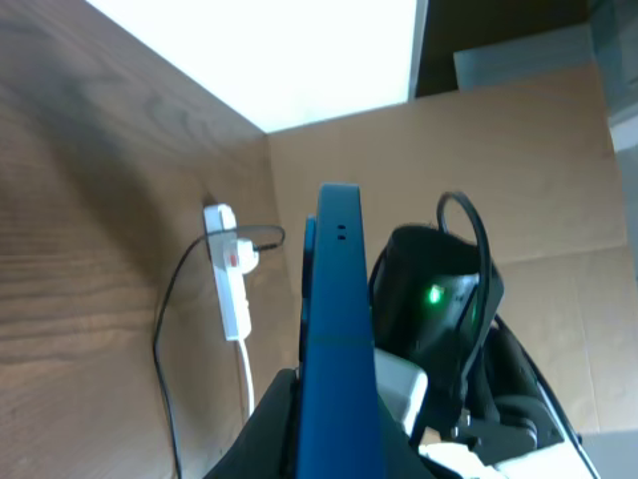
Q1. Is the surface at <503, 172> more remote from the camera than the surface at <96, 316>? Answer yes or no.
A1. Yes.

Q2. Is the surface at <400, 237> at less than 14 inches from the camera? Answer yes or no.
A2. Yes.

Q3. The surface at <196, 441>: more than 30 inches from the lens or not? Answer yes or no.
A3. No.

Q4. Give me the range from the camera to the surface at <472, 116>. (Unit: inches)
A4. 38.0

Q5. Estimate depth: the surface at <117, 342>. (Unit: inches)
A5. 16.4

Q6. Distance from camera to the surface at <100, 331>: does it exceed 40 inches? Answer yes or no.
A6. No.

